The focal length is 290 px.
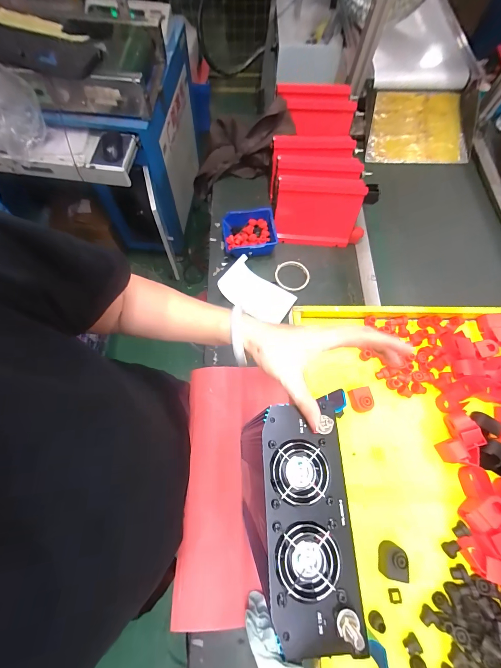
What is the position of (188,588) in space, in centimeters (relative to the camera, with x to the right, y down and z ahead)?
(-11.0, 43.8, 52.2)

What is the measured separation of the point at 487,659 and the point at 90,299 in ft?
2.14

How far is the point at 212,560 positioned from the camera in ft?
1.78

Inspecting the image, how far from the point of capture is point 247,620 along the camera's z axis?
1.626 feet

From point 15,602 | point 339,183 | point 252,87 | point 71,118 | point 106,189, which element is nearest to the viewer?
point 15,602

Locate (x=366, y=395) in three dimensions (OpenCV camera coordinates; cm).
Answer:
(19.7, 10.1, 50.5)

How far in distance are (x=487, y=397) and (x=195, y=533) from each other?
1.917ft

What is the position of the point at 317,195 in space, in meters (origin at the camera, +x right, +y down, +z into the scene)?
(0.182, -0.384, 0.781)

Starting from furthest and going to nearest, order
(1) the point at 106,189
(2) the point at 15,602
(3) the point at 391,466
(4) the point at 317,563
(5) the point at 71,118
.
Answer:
1. (1) the point at 106,189
2. (5) the point at 71,118
3. (3) the point at 391,466
4. (4) the point at 317,563
5. (2) the point at 15,602

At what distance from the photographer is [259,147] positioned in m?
0.78

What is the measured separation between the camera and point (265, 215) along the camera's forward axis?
742 mm

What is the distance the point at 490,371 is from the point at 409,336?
0.452 ft

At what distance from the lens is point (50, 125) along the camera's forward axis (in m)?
0.82

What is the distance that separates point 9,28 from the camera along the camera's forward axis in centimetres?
70.7

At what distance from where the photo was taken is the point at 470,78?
847mm

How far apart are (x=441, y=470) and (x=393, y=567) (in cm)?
16.9

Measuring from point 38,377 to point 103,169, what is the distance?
89.2cm

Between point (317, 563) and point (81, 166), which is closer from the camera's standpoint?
point (317, 563)

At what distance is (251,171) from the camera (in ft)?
2.73

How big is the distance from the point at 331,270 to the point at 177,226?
851 mm

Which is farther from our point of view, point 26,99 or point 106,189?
point 106,189

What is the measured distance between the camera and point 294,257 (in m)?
0.76

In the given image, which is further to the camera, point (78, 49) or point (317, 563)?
point (78, 49)
